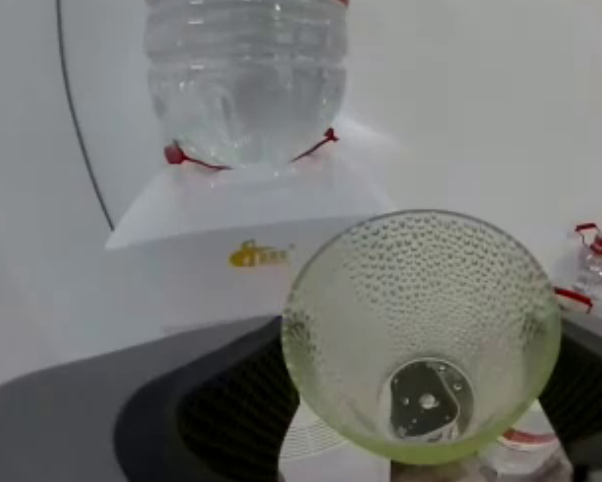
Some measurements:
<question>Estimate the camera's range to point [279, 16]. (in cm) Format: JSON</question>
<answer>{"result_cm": 24.9}</answer>
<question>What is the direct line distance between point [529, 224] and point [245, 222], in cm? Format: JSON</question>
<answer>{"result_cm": 87.6}</answer>
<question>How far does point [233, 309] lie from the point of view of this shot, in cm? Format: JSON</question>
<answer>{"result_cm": 34.6}</answer>
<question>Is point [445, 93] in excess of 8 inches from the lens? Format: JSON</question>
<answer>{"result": true}</answer>
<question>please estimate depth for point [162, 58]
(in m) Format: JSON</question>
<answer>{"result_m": 0.280}</answer>
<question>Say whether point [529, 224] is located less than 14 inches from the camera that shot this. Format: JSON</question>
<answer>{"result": false}</answer>
